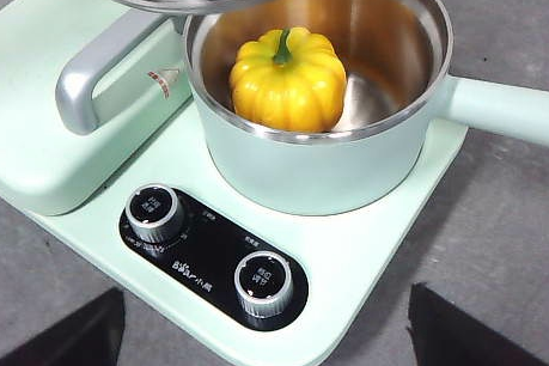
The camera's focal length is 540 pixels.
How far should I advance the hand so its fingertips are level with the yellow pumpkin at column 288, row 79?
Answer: around 9.5 inches
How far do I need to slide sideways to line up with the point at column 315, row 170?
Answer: right 1.1 inches
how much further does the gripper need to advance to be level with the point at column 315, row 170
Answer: around 7.1 inches
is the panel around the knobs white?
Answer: No, the panel around the knobs is black.
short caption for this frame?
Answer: Yellow pumpkin in a mint-green pot
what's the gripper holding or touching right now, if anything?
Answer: Nothing, there's only empty space between the two dark fingers.
